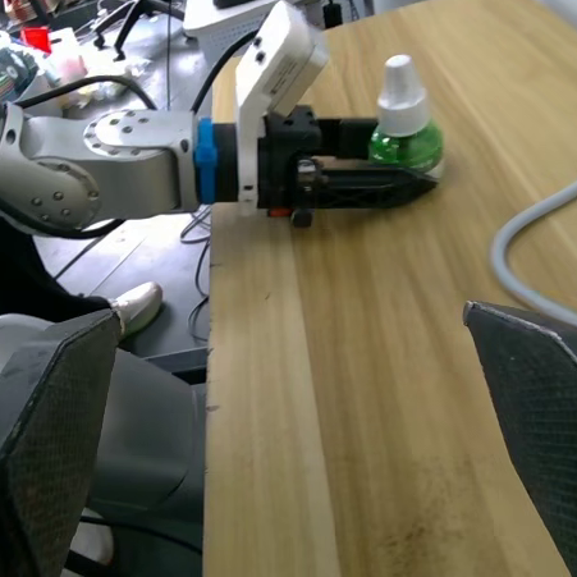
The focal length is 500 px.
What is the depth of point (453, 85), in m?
0.40
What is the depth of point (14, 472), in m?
0.06
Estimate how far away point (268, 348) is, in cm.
27.7
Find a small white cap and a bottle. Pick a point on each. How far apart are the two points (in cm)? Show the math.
Small white cap: at (402, 100), depth ≈ 29.5 cm
Bottle: at (408, 141), depth ≈ 30.4 cm
Gap across the image ≈ 2.3 cm
Depth gap = 30.4 - 29.5 = 0.9 cm
Total distance = √(gap across the image² + depth gap²) = √(2.3² + 0.9²) = 2.5 cm
